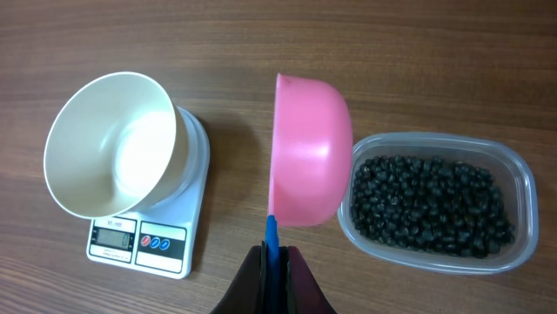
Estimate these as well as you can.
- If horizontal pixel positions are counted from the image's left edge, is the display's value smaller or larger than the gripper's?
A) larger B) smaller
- B
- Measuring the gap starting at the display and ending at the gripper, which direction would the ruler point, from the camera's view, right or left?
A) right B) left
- A
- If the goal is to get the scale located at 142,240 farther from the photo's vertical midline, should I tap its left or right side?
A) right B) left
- A
